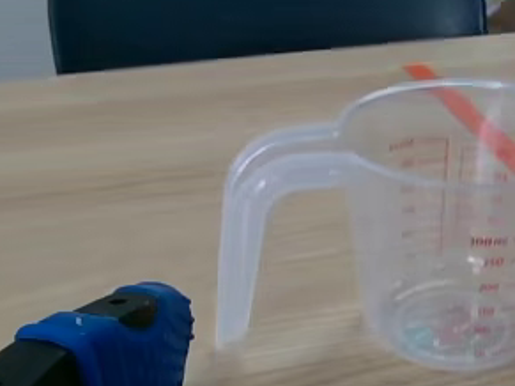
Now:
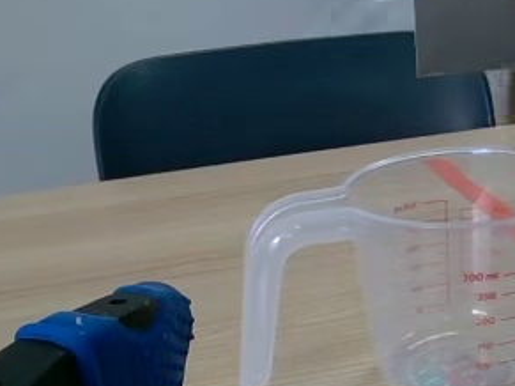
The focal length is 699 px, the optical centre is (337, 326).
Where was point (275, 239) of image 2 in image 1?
[260, 183]
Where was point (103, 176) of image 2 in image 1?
[60, 68]
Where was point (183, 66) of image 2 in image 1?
out of view
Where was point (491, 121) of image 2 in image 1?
[482, 27]
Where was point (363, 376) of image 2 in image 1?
[347, 326]
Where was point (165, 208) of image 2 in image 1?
[130, 112]
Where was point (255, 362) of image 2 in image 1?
[232, 313]
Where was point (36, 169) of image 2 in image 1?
out of view
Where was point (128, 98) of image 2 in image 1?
out of view
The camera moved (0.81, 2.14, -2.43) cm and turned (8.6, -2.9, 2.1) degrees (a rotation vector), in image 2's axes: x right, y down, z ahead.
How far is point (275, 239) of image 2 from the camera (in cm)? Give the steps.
Match in image 1: (260, 183)
Lens distortion: small
Without the rotation = (260, 183) rotated by (-8.6, 2.9, -2.1) degrees = (294, 292)
Disparity in y = 292 - 239 = 53 px
Pixels from centre = 292 - 326 = -34 px
Depth = (focal length * move down - pixels from centre * move ahead) / disparity = (699 * 2.14 - (-34) * (-2.43)) / 53 = (1495.86 - 82.62) / 53 = 1413.24 / 53 = 26.7 cm
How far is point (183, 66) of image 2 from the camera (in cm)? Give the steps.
Match in image 1: out of view, so can't triangulate
Estimated depth ≈ 72.1 cm
